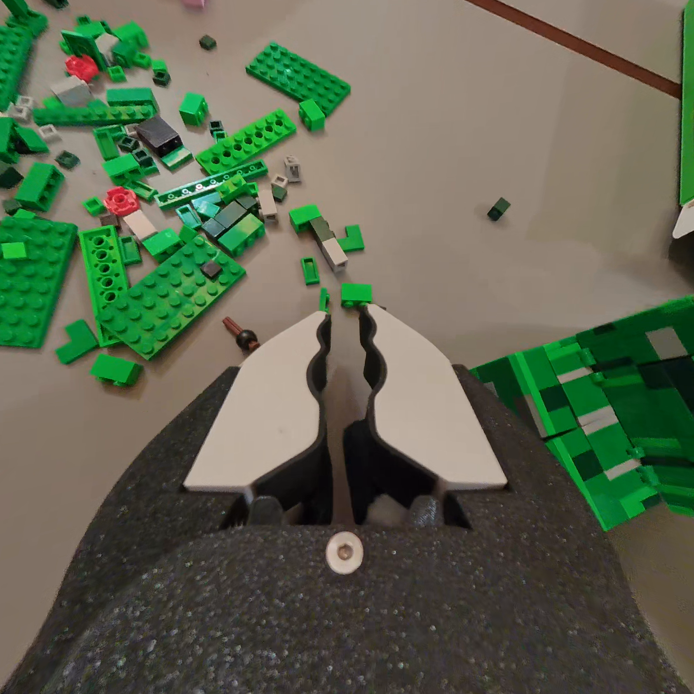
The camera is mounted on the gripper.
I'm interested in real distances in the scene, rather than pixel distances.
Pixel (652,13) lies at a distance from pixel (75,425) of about 55.7 centimeters.
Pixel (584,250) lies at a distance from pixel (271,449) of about 23.1 centimeters.
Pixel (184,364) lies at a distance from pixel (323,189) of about 12.9 centimeters.
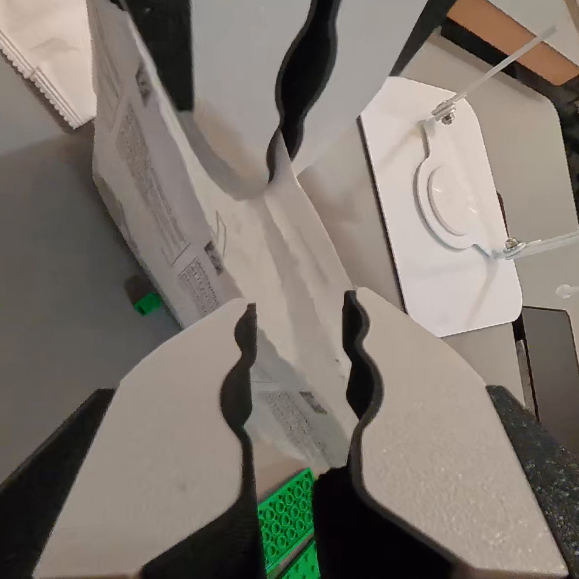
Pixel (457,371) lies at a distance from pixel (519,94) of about 57.8 centimeters.
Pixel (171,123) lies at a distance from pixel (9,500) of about 11.4 centimeters.
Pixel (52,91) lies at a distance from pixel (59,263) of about 8.9 centimeters.
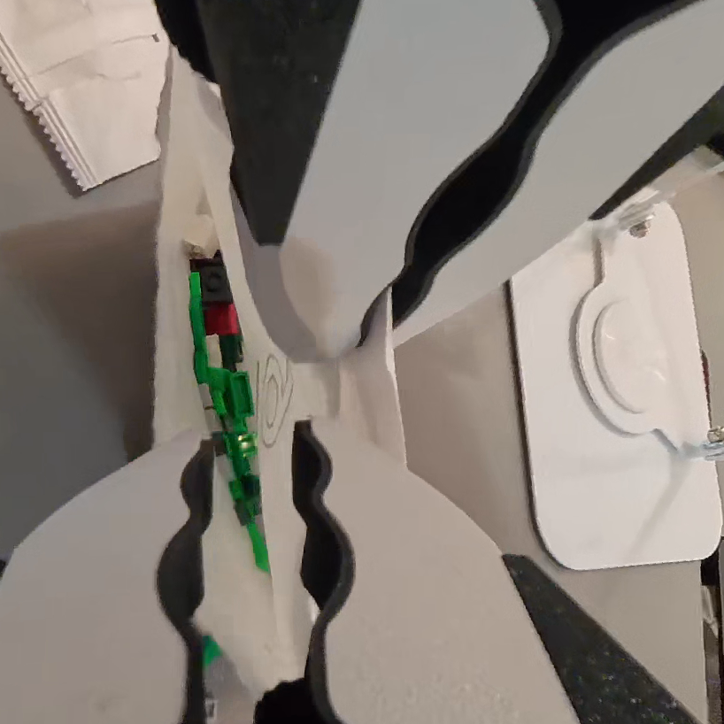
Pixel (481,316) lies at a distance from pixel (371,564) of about 28.7 centimeters.
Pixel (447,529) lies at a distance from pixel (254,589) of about 13.1 centimeters.
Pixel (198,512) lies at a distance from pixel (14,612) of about 3.7 centimeters.
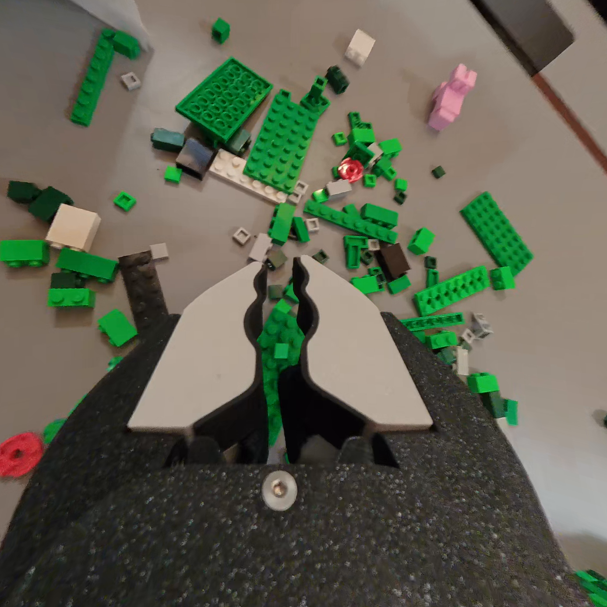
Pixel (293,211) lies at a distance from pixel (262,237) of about 2.6 centimeters.
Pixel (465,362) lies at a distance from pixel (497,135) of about 20.1 centimeters.
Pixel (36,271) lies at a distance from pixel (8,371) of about 4.6 centimeters.
